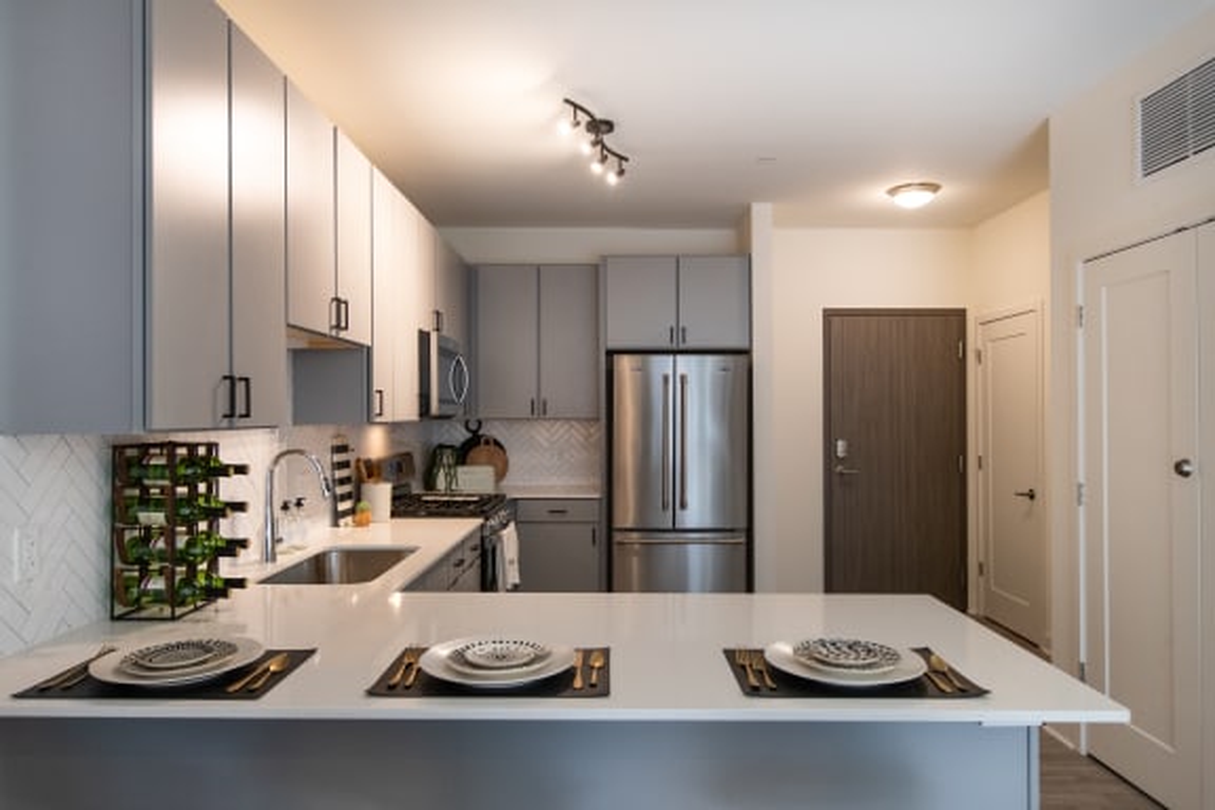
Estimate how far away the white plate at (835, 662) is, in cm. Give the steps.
Edges: (766, 662), (925, 662)
Real span across the view ≈ 30.0 cm
Span in pixels = 925 − 766 = 159 px
Focal length ≈ 810 px
Distance from the camera = focal length × real span / span in pixels = 810 × 30.0 / 159 = 152.8 cm
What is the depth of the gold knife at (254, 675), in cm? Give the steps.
Edges: (228, 693), (287, 654)
Real span across the view ≈ 13.6 cm
Span in pixels = √((287 − 228)² + (693 − 654)²) = 71 px
Distance from the camera = focal length × real span / span in pixels = 810 × 13.6 / 71 = 155.2 cm
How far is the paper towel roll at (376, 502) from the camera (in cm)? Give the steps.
Edges: (376, 481), (376, 523)
Real span across the view ≈ 19.1 cm
Span in pixels = 523 − 481 = 42 px
Distance from the camera = focal length × real span / span in pixels = 810 × 19.1 / 42 = 368.4 cm
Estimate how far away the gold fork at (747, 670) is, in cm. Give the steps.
Edges: (742, 649), (752, 689)
Real span across the view ≈ 8.1 cm
Span in pixels = √((752 − 742)² + (689 − 649)²) = 41 px
Distance from the camera = focal length × real span / span in pixels = 810 × 8.1 / 41 = 160.0 cm
